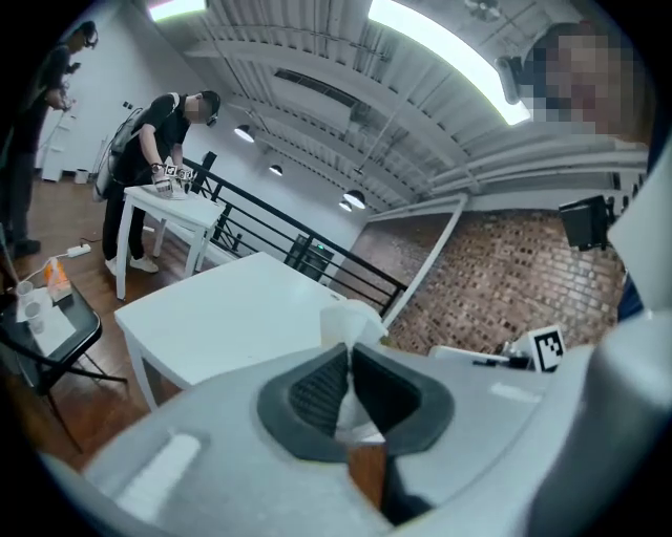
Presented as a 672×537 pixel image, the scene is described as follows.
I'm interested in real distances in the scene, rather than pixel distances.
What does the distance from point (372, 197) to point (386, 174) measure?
70.92 inches

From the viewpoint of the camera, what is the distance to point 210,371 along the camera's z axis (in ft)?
0.654

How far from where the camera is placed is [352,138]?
2.695 m

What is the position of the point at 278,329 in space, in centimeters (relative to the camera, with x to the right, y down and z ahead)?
(-18.4, 18.6, 42.1)

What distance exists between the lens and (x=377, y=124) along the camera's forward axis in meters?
1.889

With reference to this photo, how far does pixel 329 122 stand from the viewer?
1984mm

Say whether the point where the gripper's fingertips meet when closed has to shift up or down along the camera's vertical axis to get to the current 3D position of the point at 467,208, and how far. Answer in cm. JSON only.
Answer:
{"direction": "up", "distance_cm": 87.5}

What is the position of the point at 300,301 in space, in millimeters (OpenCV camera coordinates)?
(-175, 151, 648)

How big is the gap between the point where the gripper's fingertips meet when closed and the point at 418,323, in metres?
2.010

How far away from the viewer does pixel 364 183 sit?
4.523 meters

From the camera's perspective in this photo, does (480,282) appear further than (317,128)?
No

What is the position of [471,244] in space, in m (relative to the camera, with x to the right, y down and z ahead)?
(1.518, -0.250, 1.530)

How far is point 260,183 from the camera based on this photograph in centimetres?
479.8

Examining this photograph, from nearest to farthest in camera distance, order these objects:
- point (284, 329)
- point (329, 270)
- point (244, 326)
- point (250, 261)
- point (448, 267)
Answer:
point (244, 326), point (284, 329), point (250, 261), point (448, 267), point (329, 270)

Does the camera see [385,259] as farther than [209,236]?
Yes

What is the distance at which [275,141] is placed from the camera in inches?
158.83

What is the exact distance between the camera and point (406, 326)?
6.263 ft

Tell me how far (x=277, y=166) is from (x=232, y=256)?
4.221 meters

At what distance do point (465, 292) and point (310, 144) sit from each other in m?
4.861

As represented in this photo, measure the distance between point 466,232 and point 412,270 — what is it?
102.8 centimetres

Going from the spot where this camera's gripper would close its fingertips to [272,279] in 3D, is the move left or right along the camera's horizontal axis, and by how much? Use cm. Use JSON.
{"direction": "left", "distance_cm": 31.6}

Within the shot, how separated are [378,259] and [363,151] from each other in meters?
2.517

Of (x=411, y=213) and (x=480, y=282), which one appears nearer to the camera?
(x=480, y=282)

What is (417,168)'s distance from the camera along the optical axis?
219.6 cm

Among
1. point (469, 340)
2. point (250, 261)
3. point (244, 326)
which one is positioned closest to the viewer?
point (244, 326)

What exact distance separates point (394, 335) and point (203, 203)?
8.437ft

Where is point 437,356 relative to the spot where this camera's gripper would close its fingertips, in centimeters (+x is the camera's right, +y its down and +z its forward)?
(11.2, 6.0, 5.5)
